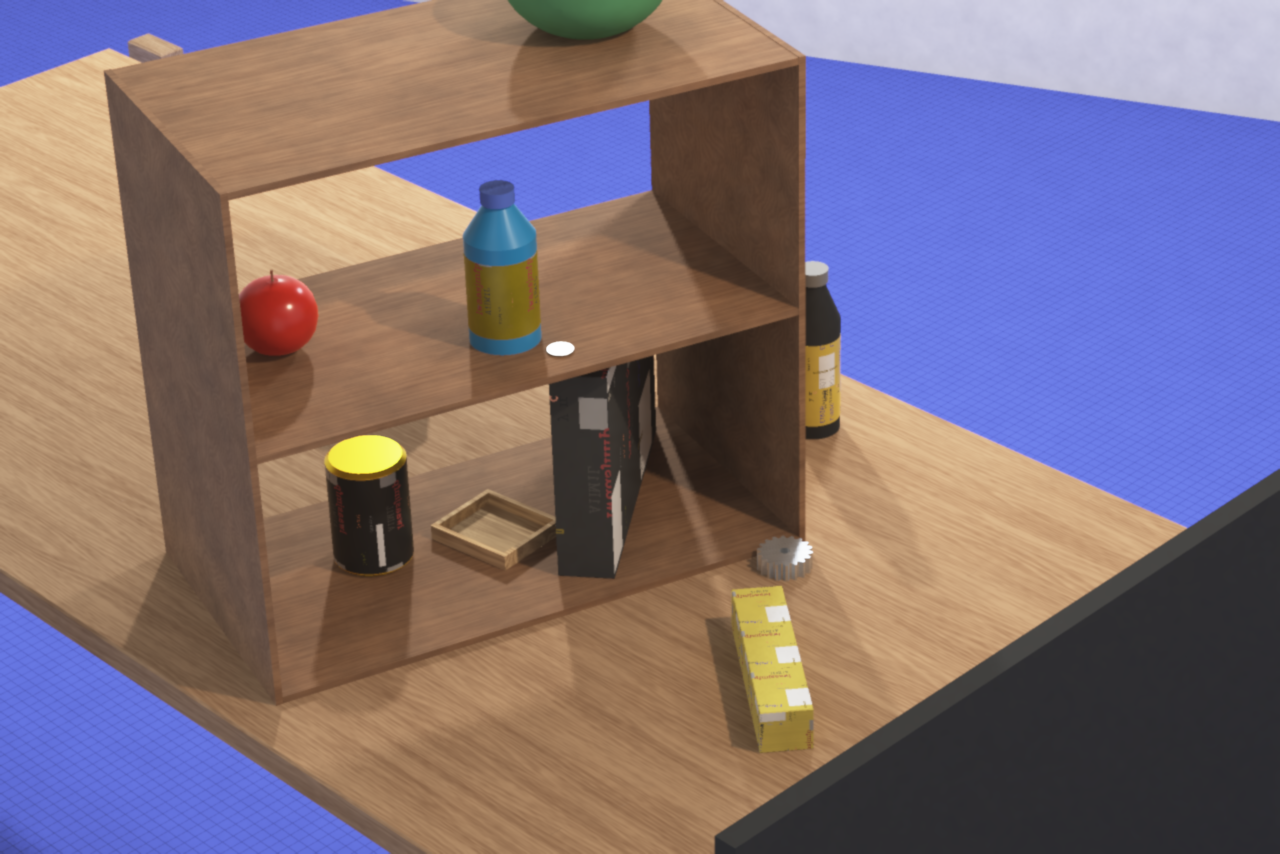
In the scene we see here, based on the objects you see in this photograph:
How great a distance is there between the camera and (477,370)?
2509 millimetres

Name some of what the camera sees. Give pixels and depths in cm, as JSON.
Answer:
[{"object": "gear", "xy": [784, 558], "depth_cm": 266.0}, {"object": "coin", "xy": [560, 349], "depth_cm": 253.3}]

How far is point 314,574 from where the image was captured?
2678 millimetres

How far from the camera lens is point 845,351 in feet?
15.843

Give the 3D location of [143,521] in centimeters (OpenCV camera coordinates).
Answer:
(-47.0, 8.9, 277.8)

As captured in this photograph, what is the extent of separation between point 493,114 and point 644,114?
330.4cm

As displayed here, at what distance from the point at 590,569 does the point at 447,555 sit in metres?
0.140

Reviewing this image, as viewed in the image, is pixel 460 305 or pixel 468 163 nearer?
pixel 460 305

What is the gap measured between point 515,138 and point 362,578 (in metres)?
3.000

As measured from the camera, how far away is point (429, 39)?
252.6 cm

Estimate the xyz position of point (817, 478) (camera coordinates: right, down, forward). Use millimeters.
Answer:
(170, 49, 2811)

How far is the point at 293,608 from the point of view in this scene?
2631mm

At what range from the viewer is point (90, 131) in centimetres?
355.6

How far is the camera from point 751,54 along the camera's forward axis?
8.130 feet

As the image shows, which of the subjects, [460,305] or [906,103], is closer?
[460,305]

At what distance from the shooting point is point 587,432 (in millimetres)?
2583

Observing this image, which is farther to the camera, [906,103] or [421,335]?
[906,103]

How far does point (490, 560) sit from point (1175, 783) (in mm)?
655
